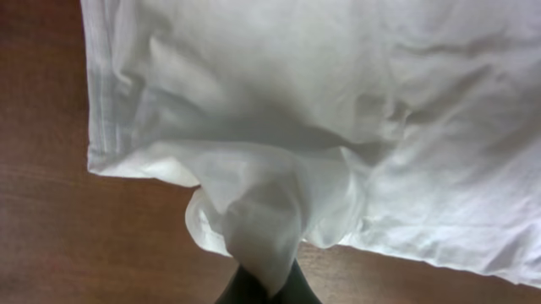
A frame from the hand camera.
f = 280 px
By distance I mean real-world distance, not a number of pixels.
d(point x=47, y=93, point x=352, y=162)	20.7 centimetres
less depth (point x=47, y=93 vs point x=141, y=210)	Point x=47, y=93
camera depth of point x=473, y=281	29.5 centimetres
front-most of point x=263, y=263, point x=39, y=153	Point x=263, y=263
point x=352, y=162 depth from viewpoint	21.8 centimetres
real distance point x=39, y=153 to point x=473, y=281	40.7 centimetres
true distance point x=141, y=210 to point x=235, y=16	14.4 centimetres
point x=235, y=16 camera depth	17.9 centimetres
